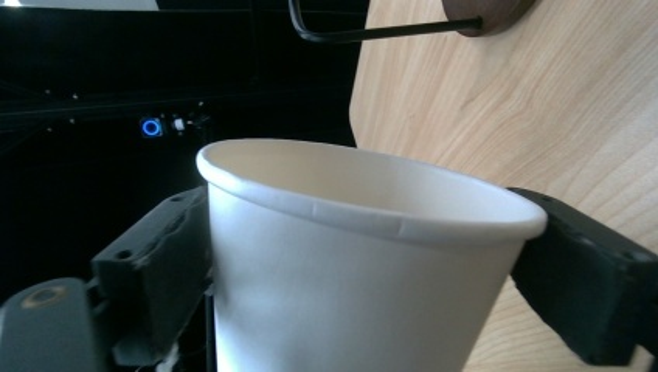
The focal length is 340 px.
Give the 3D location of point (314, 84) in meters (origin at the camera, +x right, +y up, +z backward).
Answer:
(-0.061, 0.445, -1.483)

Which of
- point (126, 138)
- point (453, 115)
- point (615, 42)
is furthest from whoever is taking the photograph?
point (126, 138)

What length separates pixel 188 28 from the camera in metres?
1.180

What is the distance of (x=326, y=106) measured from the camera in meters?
1.530

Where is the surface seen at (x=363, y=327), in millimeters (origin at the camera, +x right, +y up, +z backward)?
(6, -26, -60)

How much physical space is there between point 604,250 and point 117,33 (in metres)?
1.418

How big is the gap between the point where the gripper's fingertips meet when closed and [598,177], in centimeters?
13.7

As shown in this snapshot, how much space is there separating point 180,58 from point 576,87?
1353 mm

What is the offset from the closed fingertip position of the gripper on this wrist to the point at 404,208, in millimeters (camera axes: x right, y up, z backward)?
(21, -2, -19)

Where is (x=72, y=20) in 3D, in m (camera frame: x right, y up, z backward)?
(-0.821, 0.529, -1.075)

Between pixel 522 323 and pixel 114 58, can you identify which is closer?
pixel 522 323

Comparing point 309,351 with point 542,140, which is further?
point 542,140

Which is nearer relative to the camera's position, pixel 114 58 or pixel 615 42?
pixel 615 42

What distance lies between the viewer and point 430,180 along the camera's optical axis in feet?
0.411

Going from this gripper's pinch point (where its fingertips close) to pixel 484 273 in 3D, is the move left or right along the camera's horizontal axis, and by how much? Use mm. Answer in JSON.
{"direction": "right", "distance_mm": 18}

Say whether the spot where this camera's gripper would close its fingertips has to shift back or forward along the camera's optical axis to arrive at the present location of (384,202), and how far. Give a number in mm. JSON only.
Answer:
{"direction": "forward", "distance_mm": 24}

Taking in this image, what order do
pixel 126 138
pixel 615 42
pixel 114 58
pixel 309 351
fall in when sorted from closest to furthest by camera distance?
pixel 309 351 < pixel 615 42 < pixel 114 58 < pixel 126 138

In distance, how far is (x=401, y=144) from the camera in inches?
16.15

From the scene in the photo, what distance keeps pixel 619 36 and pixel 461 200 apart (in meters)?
0.119

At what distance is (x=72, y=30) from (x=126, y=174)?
0.546m

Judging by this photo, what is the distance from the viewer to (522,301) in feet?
0.761

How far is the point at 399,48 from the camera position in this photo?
376 mm

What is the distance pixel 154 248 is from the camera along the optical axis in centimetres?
6.5

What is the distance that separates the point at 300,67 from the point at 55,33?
841mm

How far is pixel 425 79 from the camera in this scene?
0.325m

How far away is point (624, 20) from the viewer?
0.477ft

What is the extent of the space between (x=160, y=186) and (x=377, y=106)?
1245mm
